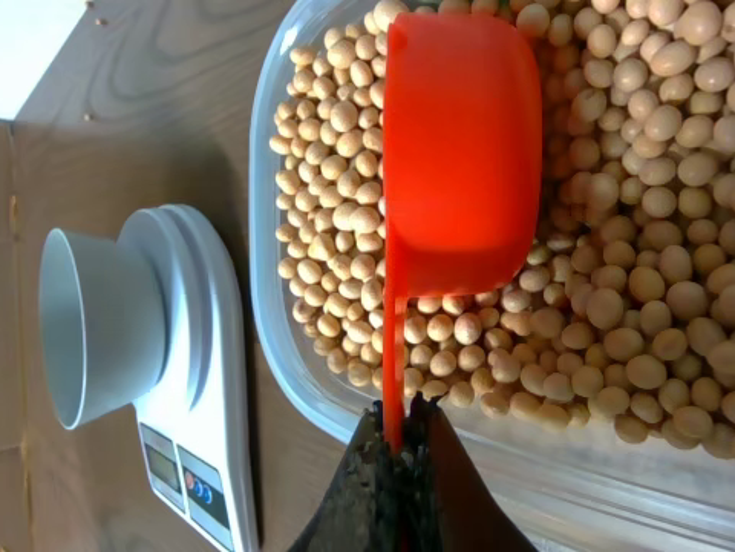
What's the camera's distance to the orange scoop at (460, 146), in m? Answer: 0.088 m.
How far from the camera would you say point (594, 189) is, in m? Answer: 0.098 m.
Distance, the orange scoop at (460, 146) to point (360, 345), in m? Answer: 0.067 m.
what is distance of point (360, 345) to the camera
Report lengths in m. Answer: 0.137 m.
